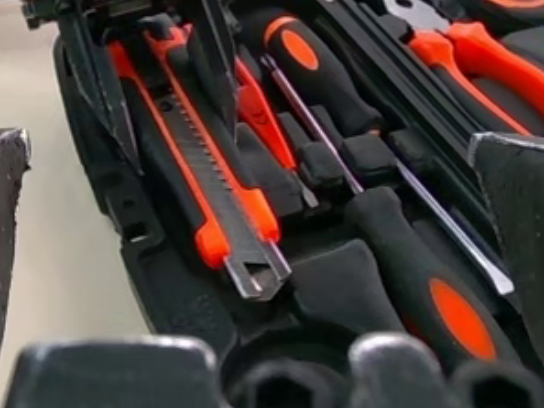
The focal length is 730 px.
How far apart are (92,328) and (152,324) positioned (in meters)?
0.031

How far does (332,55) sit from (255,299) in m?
0.140

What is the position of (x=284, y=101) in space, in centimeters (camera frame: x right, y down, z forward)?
(0.6, -4.6, 31.8)

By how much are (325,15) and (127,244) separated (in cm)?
16.7

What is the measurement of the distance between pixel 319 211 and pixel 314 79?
0.071 meters

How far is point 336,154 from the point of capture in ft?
0.957

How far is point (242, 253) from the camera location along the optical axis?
0.240 metres

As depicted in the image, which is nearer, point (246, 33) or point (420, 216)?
point (420, 216)

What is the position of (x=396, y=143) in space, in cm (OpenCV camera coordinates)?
(5.1, -2.5, 30.1)

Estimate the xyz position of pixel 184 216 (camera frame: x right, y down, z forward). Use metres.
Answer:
(-0.031, 0.004, 0.254)

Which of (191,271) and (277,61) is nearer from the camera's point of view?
(191,271)

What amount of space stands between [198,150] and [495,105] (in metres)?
0.135

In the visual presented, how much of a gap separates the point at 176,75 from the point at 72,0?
0.051m

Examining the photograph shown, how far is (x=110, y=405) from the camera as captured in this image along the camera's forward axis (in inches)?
1.85

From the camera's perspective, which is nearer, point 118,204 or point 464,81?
point 118,204

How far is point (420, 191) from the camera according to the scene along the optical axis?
11.25 inches

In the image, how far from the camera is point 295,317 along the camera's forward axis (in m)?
0.244

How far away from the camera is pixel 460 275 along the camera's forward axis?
0.264 metres

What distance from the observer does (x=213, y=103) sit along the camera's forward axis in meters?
0.277

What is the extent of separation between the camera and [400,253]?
25.7cm

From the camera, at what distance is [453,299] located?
0.809 ft
